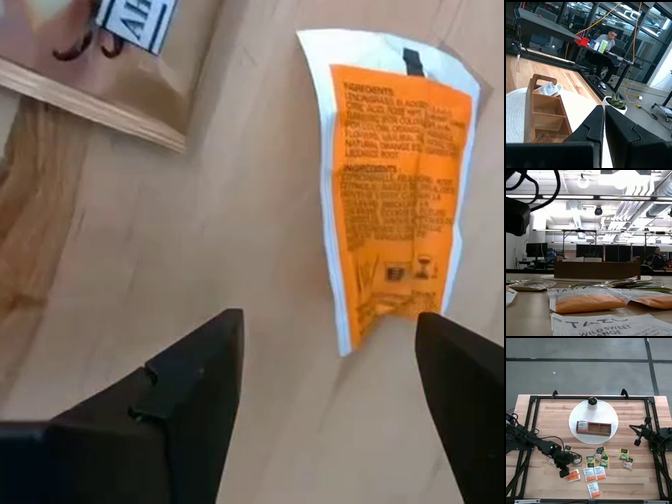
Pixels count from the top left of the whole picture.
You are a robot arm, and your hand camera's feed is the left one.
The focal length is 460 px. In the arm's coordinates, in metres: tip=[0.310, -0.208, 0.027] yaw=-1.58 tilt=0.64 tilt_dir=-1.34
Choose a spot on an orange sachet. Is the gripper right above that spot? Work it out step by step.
Orange sachet: at (396, 187)
Spot straight below the gripper: (289, 311)
Gap right in the picture ≈ 0.027 m
Gap up in the picture ≈ 0.034 m
Picture right, in the arm's axes = (cos(yaw), sin(yaw)) = (cos(-1.58), sin(-1.58)) = (-0.009, -1.000)
Picture up, in the arm's axes = (-sin(yaw), cos(yaw)) = (1.000, -0.009)
Move = gap right · picture right + gap up · picture up = 0.027 · (-0.009, -1.000) + 0.034 · (1.000, -0.009) = (0.034, -0.027) m
Target = tip + move = (0.310, -0.208) + (0.034, -0.027) = (0.344, -0.235) m
Length of the move = √(0.034² + (-0.027)²) = 0.043 m
Lined up (within 0.02 m)? 0.043 ≥ 0.02, so no
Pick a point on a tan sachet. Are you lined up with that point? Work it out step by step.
Tan sachet: at (59, 63)
Spot straight below the gripper: (289, 311)
Gap right in the picture ≈ -0.053 m
Gap up in the picture ≈ 0.059 m
Picture right, in the arm's axes = (cos(yaw), sin(yaw)) = (cos(-1.58), sin(-1.58)) = (-0.009, -1.000)
Picture up, in the arm's axes = (-sin(yaw), cos(yaw)) = (1.000, -0.009)
Move = gap right · picture right + gap up · picture up = -0.053 · (-0.009, -1.000) + 0.059 · (1.000, -0.009) = (0.059, 0.052) m
Target = tip + move = (0.310, -0.208) + (0.059, 0.052) = (0.369, -0.156) m
Length of the move = √(0.059² + 0.052²) = 0.079 m
Lined up (within 0.02 m)? 0.079 ≥ 0.02, so no
